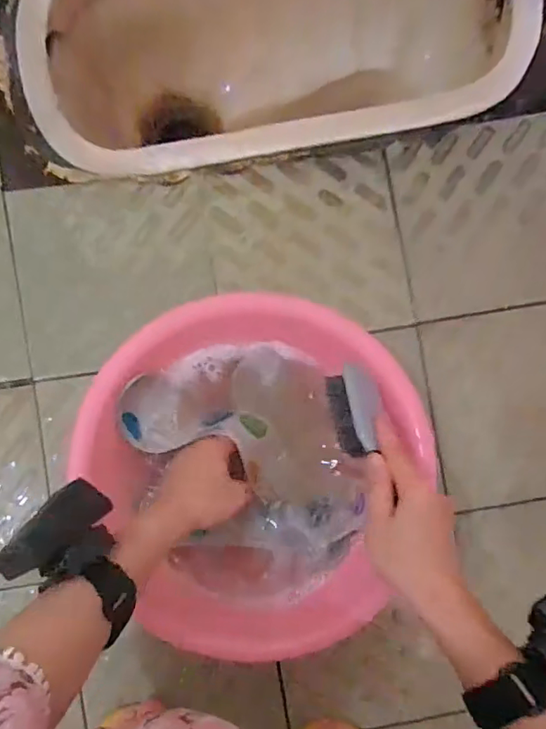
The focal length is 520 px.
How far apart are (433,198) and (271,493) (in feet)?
1.156

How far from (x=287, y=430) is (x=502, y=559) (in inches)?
10.29

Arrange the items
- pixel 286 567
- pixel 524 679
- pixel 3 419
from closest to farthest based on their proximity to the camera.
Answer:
pixel 524 679, pixel 286 567, pixel 3 419

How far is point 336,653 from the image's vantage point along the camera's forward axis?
1.589 feet

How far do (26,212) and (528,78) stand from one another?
1.761 ft

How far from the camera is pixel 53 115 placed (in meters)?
0.633

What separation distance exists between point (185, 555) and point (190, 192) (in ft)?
1.217

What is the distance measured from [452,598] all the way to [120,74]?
731 millimetres

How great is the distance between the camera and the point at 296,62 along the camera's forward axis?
2.732 ft

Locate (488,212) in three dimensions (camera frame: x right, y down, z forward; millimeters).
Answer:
(224, -146, 603)

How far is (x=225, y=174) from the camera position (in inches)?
23.67

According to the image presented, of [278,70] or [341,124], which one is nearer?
[341,124]

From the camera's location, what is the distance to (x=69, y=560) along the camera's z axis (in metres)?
0.284

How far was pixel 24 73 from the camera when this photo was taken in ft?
2.075

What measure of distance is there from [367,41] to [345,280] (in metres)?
0.420

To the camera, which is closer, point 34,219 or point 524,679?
point 524,679

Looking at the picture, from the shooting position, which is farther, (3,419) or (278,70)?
(278,70)

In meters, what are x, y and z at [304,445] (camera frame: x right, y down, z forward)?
(0.030, 0.083, 0.496)

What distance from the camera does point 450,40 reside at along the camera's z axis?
0.789 m

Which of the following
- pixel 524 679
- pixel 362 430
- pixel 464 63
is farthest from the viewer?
pixel 464 63

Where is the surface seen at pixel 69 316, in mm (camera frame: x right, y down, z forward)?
(-206, -41, 546)

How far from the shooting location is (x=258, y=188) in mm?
597

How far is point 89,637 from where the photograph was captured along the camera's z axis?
272mm
